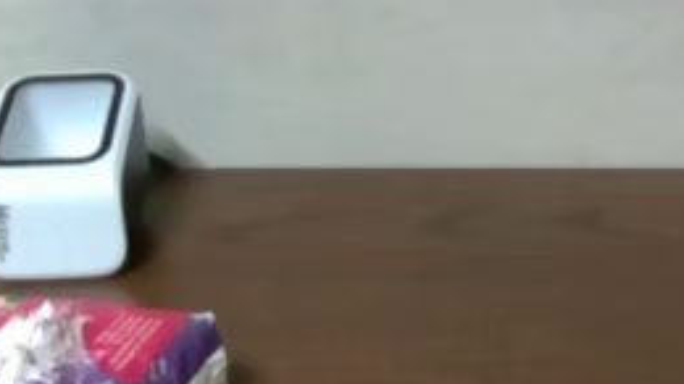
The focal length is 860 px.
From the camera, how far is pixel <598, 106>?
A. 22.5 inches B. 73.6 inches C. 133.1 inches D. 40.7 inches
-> A.
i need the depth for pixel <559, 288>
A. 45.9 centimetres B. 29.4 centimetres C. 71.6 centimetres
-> A.
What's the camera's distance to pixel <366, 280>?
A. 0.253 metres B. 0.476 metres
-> B.
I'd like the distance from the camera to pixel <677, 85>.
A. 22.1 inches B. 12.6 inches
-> A.
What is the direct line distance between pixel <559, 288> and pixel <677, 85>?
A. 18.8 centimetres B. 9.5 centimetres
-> A.
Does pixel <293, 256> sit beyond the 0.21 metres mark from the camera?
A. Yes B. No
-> A.
